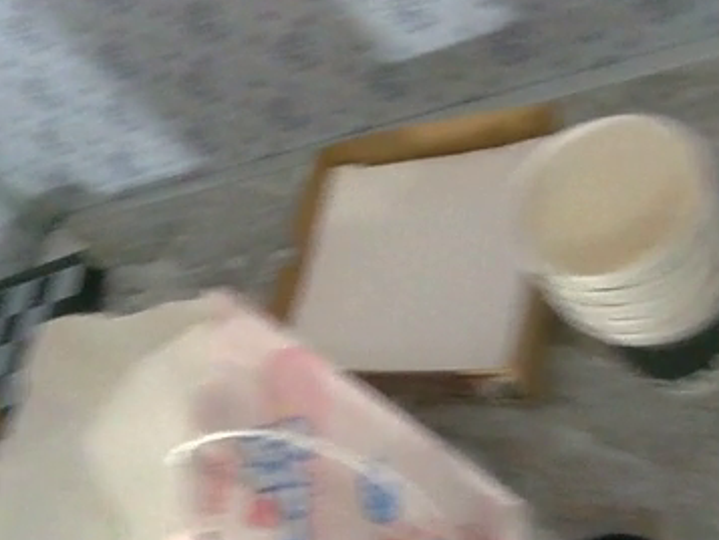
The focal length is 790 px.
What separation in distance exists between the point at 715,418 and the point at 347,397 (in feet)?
0.81

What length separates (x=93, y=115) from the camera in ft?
2.74

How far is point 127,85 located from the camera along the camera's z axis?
30.94 inches

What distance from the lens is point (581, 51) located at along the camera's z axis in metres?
0.68

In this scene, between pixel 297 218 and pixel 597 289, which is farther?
pixel 297 218

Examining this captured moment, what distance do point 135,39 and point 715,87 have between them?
0.49m

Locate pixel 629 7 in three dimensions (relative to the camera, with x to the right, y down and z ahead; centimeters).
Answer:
(20.4, -20.0, 63.1)

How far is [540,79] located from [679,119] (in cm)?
14.2

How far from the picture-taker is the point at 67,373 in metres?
0.35

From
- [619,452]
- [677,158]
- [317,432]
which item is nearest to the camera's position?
[317,432]

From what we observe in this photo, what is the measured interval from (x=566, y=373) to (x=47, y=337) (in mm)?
342

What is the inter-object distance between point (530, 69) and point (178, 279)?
395 millimetres

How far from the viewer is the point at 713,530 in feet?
1.48

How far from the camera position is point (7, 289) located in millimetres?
894

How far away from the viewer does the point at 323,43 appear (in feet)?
2.31

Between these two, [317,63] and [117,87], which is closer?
[317,63]

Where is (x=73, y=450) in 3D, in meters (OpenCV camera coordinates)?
(-0.130, 0.082, 0.342)

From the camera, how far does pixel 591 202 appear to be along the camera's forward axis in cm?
38.9

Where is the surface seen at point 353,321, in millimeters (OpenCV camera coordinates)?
(-6, 40, 614)

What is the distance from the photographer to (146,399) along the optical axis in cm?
30.3

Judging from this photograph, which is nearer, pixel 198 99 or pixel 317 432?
pixel 317 432

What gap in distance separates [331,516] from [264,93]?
20.82 inches

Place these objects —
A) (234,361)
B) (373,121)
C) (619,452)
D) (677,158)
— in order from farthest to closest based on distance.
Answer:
(373,121) > (619,452) > (677,158) > (234,361)
